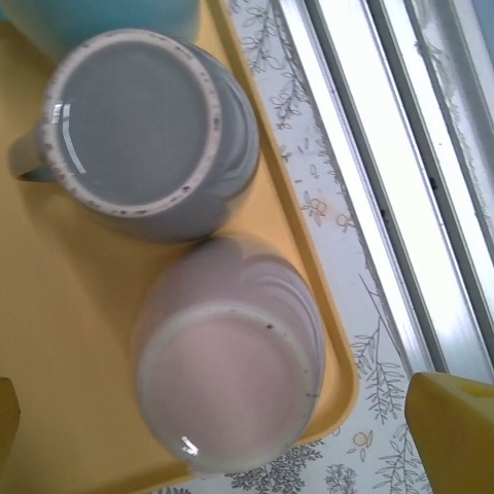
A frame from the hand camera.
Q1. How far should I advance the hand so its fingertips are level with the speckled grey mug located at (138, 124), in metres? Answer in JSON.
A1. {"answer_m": 0.049}

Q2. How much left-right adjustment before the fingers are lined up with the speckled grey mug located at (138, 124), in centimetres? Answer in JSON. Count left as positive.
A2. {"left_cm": 2.1}

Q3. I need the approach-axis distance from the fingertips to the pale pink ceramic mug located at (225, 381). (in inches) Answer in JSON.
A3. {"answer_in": 0.7}

